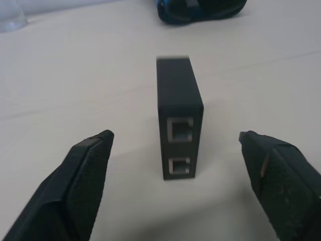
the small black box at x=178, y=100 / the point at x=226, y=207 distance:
5.7 centimetres
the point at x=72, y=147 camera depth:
7.4 centimetres
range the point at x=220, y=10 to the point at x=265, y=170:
29.7 centimetres
